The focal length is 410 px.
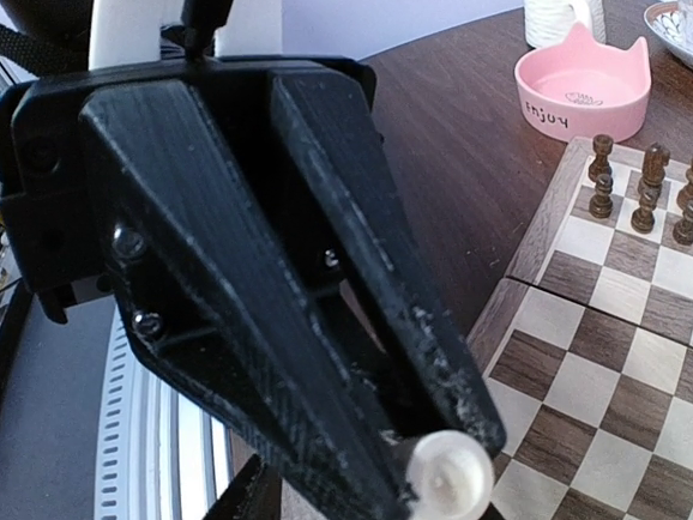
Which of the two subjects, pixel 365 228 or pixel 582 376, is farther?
pixel 582 376

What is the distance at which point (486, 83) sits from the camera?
1.275ft

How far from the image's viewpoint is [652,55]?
1.095 ft

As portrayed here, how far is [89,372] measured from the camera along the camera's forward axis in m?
0.32

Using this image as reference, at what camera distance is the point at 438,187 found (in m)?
0.32

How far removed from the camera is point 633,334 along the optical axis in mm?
169

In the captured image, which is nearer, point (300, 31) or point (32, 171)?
point (32, 171)

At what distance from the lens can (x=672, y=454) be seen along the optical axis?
12.8 centimetres

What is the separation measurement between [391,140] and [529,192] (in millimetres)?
147

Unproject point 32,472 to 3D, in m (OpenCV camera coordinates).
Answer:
(-0.290, 0.200, 0.263)

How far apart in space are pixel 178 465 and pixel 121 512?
0.06 meters

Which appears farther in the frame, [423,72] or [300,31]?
[300,31]

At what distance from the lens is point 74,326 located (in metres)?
0.37

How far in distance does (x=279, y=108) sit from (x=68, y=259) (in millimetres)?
60

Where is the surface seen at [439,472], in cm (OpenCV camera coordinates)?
(1.2, 2.7, 4.6)

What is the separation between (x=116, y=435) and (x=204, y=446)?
0.09 m

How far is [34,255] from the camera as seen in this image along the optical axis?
73 mm

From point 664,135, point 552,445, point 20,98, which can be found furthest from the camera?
point 664,135

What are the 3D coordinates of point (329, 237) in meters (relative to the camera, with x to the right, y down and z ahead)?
(-0.004, -0.005, 0.095)

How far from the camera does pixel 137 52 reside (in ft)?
0.26

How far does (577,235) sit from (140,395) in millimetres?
331

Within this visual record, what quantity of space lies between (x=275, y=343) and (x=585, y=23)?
43.2 cm

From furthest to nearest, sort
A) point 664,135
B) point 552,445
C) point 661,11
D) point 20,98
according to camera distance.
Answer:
point 661,11 > point 664,135 > point 552,445 > point 20,98
